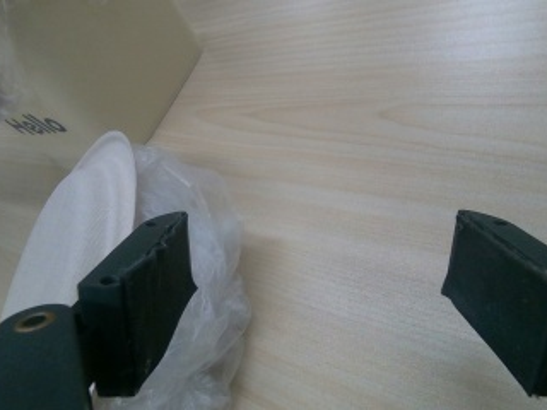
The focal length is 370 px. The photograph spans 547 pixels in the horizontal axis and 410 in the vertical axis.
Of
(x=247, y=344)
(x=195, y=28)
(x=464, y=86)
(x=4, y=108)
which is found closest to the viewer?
(x=247, y=344)

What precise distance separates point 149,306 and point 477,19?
0.24 meters

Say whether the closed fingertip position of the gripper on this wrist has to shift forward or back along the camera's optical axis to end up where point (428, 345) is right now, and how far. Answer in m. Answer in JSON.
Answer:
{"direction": "forward", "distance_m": 0.027}

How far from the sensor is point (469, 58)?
0.667 feet

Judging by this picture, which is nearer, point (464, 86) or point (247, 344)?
point (247, 344)

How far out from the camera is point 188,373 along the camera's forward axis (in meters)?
0.14

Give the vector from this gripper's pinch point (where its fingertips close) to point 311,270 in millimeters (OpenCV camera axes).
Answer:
(6, 25, 65)

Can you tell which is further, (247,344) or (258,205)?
(258,205)

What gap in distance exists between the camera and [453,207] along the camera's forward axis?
162 millimetres

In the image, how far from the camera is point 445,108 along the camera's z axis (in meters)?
0.19

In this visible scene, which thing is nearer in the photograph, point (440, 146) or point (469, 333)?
point (469, 333)

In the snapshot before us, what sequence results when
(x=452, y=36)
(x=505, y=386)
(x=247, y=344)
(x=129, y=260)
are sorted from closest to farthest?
1. (x=129, y=260)
2. (x=505, y=386)
3. (x=247, y=344)
4. (x=452, y=36)

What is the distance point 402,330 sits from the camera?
145mm

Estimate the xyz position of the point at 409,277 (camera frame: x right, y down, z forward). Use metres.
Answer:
(0.057, 0.031, 0.155)

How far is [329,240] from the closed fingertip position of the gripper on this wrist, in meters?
0.07

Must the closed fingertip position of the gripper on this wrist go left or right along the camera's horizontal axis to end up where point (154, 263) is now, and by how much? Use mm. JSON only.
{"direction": "left", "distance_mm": 37}

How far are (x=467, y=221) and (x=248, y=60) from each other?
0.833 feet

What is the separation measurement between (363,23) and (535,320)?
24.7 centimetres

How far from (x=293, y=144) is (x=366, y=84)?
0.193 ft

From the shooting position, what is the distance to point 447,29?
0.729 feet

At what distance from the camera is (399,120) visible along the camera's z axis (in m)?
0.20

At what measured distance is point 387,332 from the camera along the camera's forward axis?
148 millimetres

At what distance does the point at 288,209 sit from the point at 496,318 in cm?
13.3

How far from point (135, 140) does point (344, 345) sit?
222 mm

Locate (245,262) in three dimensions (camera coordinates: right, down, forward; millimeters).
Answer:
(-15, 30, 196)

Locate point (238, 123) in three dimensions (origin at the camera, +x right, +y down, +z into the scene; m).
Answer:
(-0.024, -0.057, 0.262)

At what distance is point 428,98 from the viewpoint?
201mm
